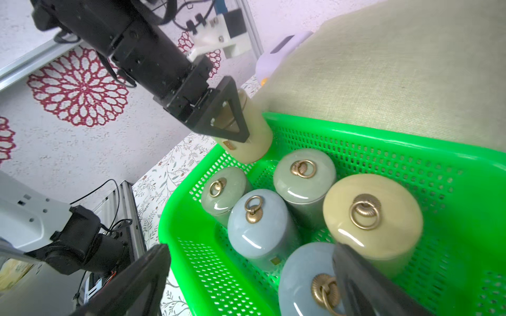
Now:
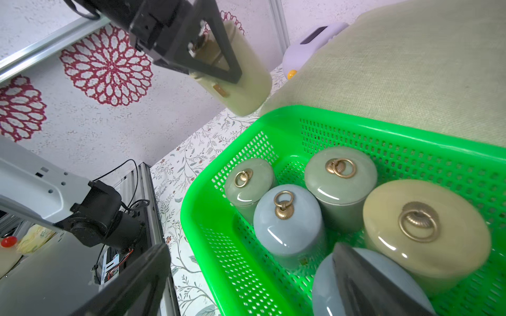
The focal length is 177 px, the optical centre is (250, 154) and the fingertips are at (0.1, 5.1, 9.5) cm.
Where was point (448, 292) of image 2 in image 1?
[404, 272]
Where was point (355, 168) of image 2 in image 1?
[315, 167]
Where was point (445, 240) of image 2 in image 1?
[387, 225]
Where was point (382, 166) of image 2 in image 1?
[344, 163]
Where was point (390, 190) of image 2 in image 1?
[344, 185]
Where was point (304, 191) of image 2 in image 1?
[273, 194]
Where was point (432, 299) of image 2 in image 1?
[394, 281]
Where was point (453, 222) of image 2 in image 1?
[394, 208]
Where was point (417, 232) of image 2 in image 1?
[364, 221]
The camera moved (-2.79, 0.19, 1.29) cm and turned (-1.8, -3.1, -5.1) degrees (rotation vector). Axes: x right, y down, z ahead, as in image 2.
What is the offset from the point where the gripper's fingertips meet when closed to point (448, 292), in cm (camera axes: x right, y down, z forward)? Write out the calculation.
Match in image 1: (404, 272)
Lens distortion: small
Corrected for the turn = (404, 272) rotated by (1.8, 3.1, 5.1) degrees = (407, 283)
Shift in x = 407 − 448 = -41 px
Pixels from centre = 407 − 250 = 157 px
Depth = (focal length × move right − pixels from centre × move ahead) / shift = (177 × (-2.79) − 157 × 1.29) / (-41) = (-493.83 − 202.53) / (-41) = -696.36 / (-41) = 17.0 cm
Right of the camera ≈ 19.0 cm
Down from the camera ≈ 12.4 cm
Offset = (right, down, depth) − fingertips = (19.0, 12.4, 17.0) − (0.1, 5.1, 9.5) = (18.9, 7.3, 7.5) cm
Would closing now pinch that exact spot? no
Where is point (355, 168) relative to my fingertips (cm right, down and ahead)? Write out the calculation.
Match in image 1: (315, 167)
Lens distortion: small
Corrected for the turn = (315, 167) rotated by (1.8, 3.1, 5.1) degrees = (325, 168)
Shift in x = 325 − 355 = -30 px
Pixels from centre = 325 − 250 = 75 px
Depth = (focal length × move right − pixels from centre × move ahead) / shift = (177 × (-2.79) − 75 × 1.29) / (-30) = (-493.83 − 96.75) / (-30) = -590.58 / (-30) = 19.7 cm
Right of the camera ≈ 11.6 cm
Down from the camera ≈ 1.4 cm
Offset = (right, down, depth) − fingertips = (11.6, 1.4, 19.7) − (0.1, 5.1, 9.5) = (11.5, -3.7, 10.2) cm
Would closing now pinch that exact spot? no
